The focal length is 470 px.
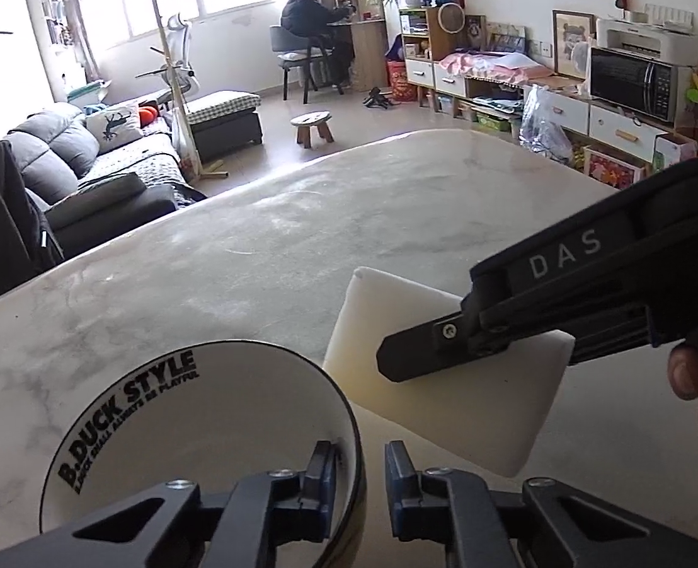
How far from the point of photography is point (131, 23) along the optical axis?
3728 mm

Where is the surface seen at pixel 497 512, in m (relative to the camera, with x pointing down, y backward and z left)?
(0.042, -0.076, -0.027)

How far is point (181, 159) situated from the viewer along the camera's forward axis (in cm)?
270.1

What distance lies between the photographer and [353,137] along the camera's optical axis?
9.867ft

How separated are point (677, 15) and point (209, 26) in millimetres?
3982

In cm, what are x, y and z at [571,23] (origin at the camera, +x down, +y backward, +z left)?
(-148.6, -209.4, -120.3)

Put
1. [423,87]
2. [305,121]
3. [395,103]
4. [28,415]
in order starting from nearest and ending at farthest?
[28,415], [305,121], [423,87], [395,103]

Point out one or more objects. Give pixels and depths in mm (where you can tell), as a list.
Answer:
- grey sofa (77, 164)
- microwave (634, 79): 1616 mm
- counter (259, 259): 366 mm
- bowl (196, 429): 170 mm

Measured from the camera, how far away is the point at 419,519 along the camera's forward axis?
90 millimetres

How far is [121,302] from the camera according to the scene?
0.354 meters

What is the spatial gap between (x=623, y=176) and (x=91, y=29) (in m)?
4.623

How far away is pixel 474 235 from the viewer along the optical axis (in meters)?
0.347

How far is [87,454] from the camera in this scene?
5.68 inches

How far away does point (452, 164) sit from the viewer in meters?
0.469

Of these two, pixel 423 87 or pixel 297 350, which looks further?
pixel 423 87

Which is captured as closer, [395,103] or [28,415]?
[28,415]

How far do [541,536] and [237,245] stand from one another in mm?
355

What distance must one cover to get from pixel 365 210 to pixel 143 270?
7.97 inches
